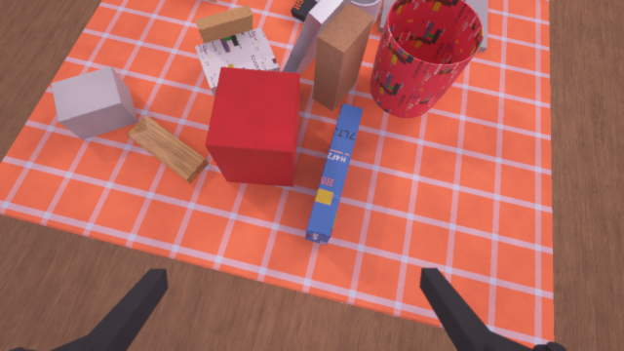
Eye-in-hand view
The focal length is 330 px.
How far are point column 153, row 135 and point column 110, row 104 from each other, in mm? 53
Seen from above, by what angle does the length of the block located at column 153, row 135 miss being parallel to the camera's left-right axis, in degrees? 36
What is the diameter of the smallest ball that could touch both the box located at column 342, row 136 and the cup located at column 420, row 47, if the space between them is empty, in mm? 45
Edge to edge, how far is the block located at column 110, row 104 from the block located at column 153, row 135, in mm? 12
